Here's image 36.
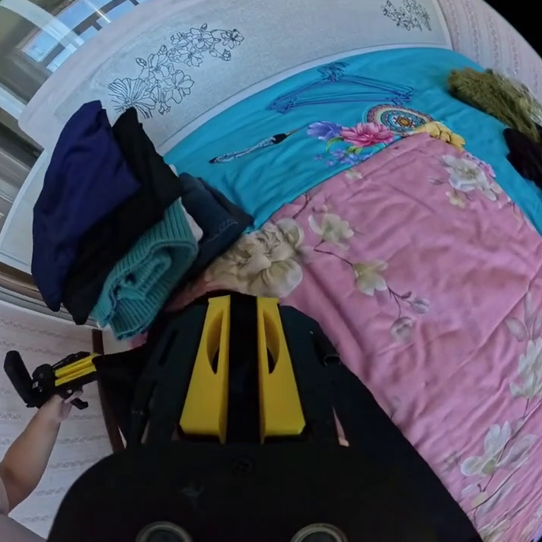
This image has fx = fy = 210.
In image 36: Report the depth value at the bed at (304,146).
50.6 centimeters
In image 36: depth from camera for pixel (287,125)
56.1 centimeters
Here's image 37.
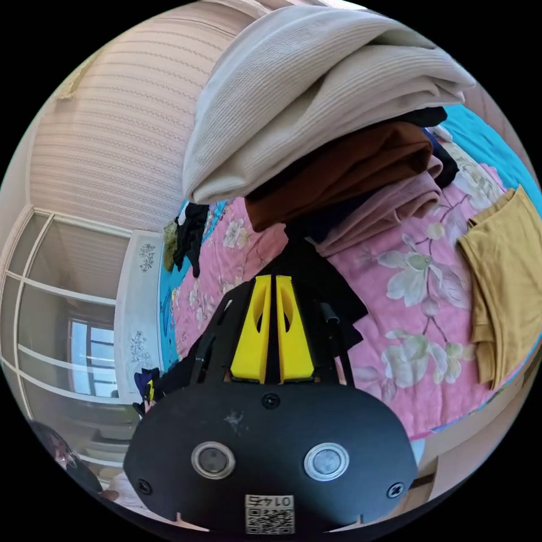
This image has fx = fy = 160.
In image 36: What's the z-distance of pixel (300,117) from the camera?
56.5 centimeters
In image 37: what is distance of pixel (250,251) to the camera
48.4 centimeters
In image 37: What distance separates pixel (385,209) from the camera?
17.4 centimeters
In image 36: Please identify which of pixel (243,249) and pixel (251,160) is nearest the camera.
pixel (243,249)
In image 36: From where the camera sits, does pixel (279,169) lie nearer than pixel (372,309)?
no
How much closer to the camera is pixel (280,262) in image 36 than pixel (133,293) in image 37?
90.1 centimeters
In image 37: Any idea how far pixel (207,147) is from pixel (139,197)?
205.0 centimeters
